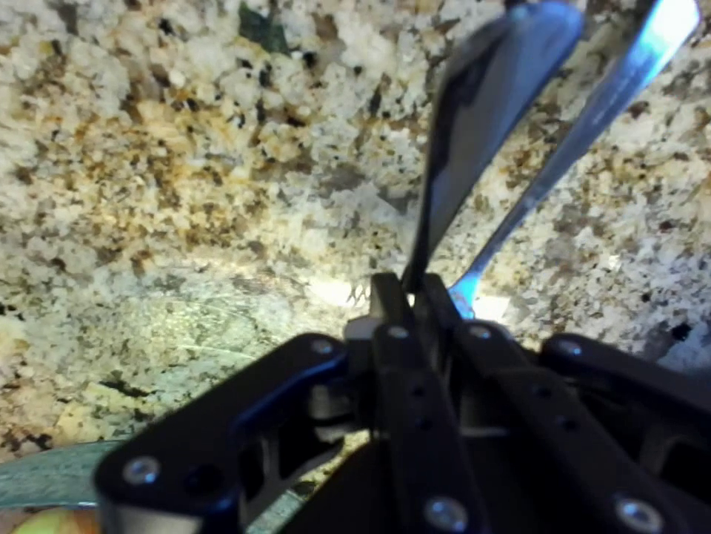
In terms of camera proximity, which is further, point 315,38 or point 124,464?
point 315,38

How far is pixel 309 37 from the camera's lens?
218 mm

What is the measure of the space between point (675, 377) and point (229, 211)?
19.1cm

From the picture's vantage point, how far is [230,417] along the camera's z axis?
96 millimetres

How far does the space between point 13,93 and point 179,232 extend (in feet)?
0.298

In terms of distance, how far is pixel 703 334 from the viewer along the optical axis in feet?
0.968

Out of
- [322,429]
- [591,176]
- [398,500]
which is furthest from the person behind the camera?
[591,176]

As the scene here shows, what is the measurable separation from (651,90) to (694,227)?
0.071 m

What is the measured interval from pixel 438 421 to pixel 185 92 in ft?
0.618

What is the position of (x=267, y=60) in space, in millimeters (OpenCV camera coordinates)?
(-36, -85, 221)

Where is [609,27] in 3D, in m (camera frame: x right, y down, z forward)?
(0.099, -0.094, 0.223)

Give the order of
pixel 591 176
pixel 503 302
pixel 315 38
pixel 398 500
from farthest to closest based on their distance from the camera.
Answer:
pixel 503 302 > pixel 591 176 > pixel 315 38 > pixel 398 500

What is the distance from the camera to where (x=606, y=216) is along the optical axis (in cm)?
26.1

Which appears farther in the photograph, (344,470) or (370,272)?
(370,272)

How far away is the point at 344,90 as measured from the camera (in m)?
0.229

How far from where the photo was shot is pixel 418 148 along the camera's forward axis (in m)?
0.242

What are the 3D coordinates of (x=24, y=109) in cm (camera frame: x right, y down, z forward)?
(-14.4, -6.9, 22.5)

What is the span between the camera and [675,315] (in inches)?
11.36

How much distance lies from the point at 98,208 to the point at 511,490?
0.227 metres

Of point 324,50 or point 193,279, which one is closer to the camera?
point 324,50

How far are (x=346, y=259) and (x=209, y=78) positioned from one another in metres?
0.104

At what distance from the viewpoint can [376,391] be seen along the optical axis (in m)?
0.098

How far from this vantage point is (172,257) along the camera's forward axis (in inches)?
10.34
